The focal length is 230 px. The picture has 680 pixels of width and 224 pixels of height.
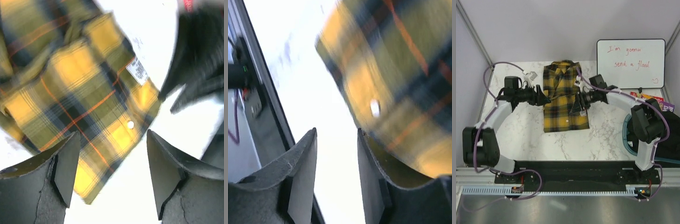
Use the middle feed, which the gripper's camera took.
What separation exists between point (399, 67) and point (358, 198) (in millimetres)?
180

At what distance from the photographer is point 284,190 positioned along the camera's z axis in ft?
0.202

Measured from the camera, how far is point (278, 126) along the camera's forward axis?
0.434 m

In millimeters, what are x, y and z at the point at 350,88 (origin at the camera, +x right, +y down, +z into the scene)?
(11, -25, 246)

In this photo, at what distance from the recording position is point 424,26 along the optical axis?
166 mm

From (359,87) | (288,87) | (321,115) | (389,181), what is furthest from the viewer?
(288,87)

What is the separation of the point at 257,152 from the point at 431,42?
0.448 metres

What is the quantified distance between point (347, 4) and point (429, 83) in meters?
0.130

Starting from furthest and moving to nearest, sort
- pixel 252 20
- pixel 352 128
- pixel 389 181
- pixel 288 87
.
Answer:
pixel 252 20 → pixel 288 87 → pixel 352 128 → pixel 389 181

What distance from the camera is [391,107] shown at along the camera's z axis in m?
0.201

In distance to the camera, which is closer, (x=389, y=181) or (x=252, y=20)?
(x=389, y=181)

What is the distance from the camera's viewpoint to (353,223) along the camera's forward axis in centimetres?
30.9

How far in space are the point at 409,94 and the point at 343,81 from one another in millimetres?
94

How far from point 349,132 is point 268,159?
0.805ft

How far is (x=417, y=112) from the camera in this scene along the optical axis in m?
0.189

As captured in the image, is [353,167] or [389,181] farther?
[353,167]

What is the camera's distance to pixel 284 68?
0.400 meters

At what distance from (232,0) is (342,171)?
500 millimetres

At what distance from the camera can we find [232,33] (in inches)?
22.24

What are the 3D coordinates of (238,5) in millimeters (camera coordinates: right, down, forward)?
(-242, -253, 530)

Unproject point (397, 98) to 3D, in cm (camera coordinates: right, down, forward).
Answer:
(4.9, -1.1, 19.5)

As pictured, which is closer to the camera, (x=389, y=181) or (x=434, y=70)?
(x=389, y=181)

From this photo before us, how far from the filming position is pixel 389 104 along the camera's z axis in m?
0.202
